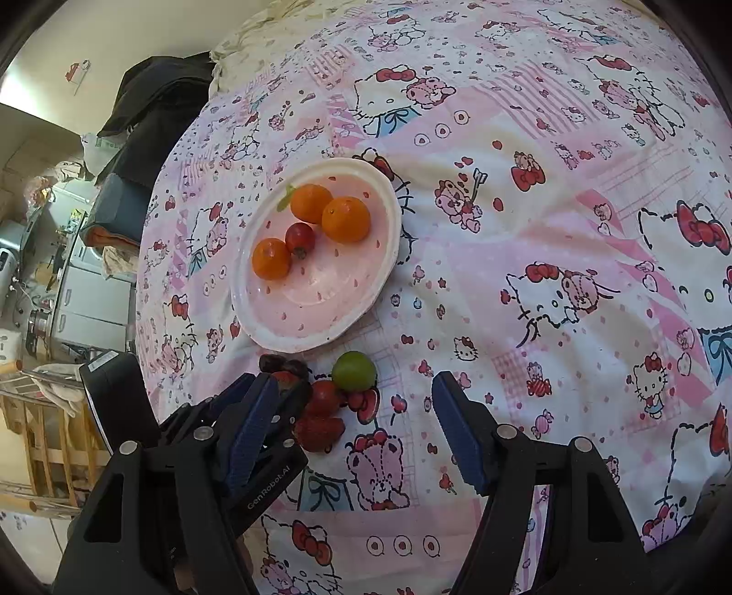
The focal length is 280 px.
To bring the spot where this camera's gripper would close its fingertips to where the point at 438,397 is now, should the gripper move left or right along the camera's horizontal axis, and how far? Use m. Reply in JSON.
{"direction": "right", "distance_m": 0.031}

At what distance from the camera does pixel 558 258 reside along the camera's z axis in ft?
0.489

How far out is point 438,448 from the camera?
16.1 cm

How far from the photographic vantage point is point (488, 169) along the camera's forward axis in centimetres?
18.2

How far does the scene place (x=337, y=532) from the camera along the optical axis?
0.168m

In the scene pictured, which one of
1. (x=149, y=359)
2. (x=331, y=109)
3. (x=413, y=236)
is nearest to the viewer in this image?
(x=413, y=236)

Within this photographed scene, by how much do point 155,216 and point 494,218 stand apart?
0.565 m

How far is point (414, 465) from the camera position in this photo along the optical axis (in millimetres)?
165

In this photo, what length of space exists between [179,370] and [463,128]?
0.465 m

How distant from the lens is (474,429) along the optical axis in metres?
0.073

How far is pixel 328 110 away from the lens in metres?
0.308

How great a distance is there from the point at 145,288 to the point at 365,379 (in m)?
0.446

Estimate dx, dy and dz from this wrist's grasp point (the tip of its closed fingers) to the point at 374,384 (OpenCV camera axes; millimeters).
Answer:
(14, 25, 81)

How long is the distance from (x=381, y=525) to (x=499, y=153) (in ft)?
0.956

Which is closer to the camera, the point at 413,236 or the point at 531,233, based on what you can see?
the point at 531,233

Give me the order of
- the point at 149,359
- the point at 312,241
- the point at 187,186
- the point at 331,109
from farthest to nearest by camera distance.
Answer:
1. the point at 187,186
2. the point at 149,359
3. the point at 331,109
4. the point at 312,241

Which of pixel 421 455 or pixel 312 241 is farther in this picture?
pixel 312 241

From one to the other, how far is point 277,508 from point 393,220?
0.264 meters

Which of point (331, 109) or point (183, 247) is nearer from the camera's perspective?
point (331, 109)

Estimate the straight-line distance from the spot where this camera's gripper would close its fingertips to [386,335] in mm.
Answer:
87

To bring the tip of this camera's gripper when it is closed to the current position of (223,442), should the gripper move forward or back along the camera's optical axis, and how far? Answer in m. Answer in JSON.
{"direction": "back", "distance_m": 0.060}

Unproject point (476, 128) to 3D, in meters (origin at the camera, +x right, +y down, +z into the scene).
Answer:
(0.103, -0.148, 0.188)

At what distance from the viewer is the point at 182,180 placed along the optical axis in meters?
0.448

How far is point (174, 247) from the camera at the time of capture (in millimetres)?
396

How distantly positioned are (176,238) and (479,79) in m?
0.488

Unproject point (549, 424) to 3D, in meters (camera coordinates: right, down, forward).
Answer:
(0.114, 0.070, 0.125)

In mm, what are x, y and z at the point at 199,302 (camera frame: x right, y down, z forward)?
(-212, -2, 344)
